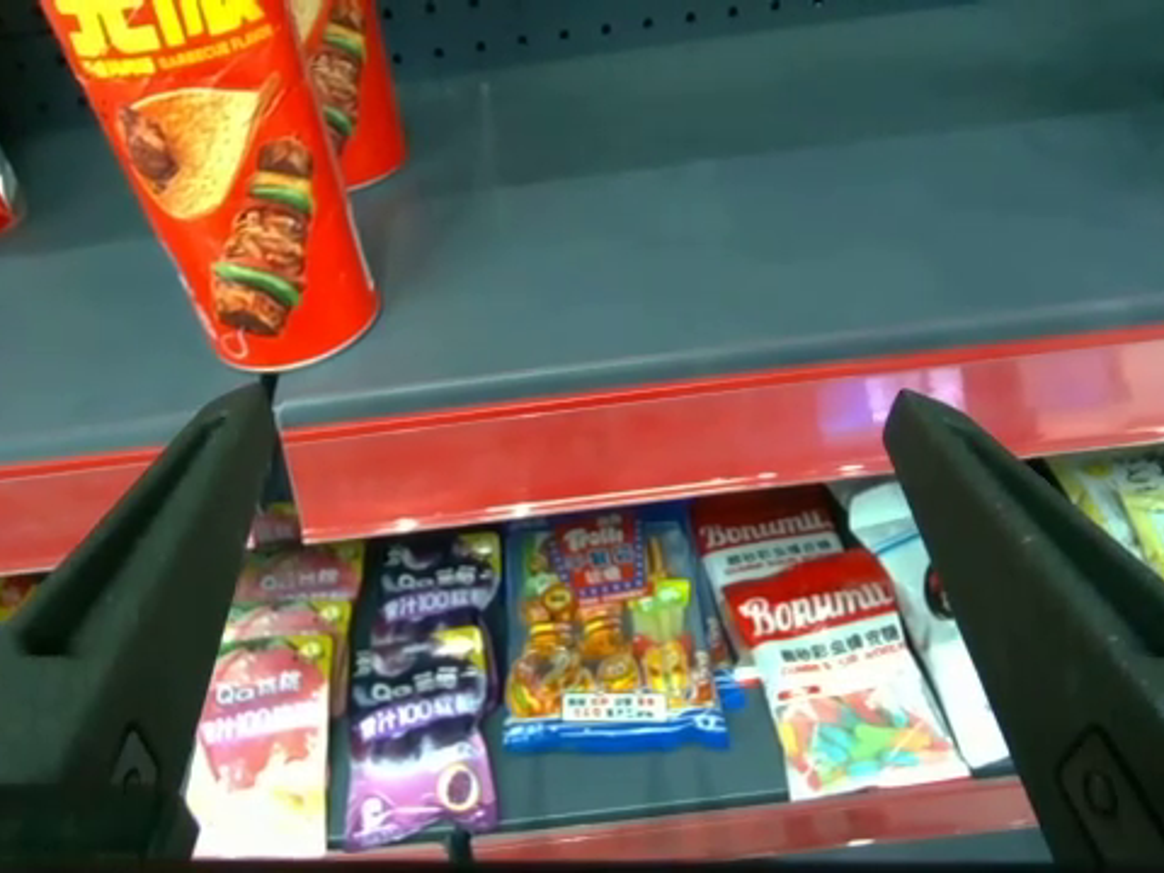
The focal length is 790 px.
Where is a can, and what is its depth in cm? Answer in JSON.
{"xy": [190, 69], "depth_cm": 20.7}
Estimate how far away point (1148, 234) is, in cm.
28.5
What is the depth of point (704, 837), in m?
0.544
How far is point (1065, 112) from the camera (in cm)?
35.5
